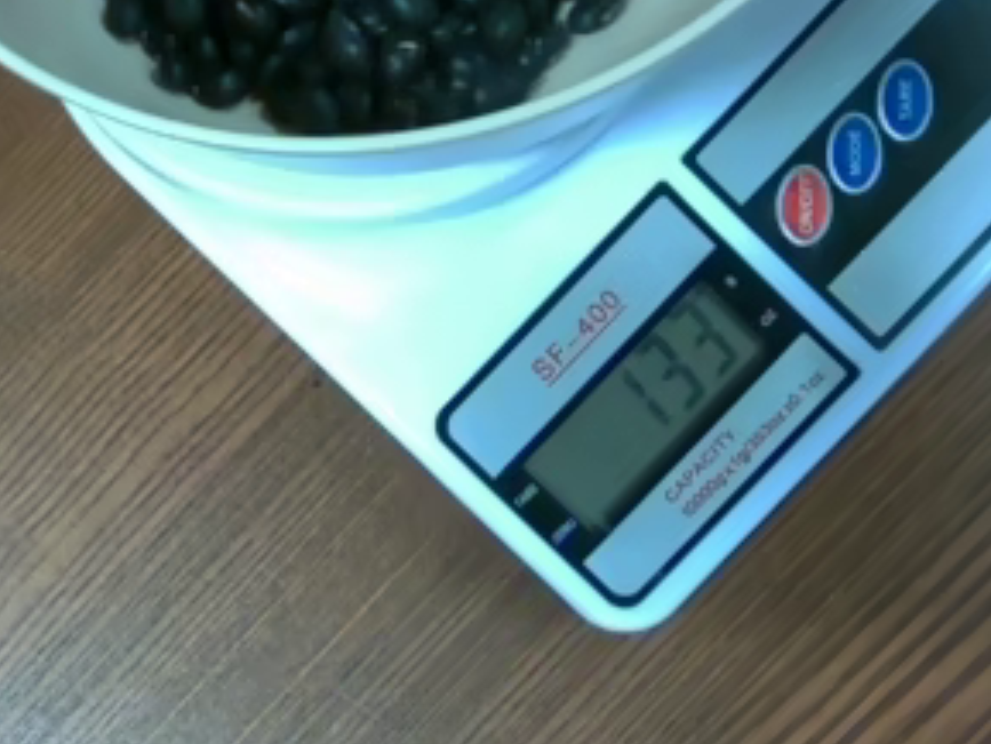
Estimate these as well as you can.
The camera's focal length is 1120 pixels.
If the image were rotated 180 degrees, which side would the display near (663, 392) be on, left or right?
=> left
If the image were rotated 180 degrees, which side would the display be on, left or right?
=> left
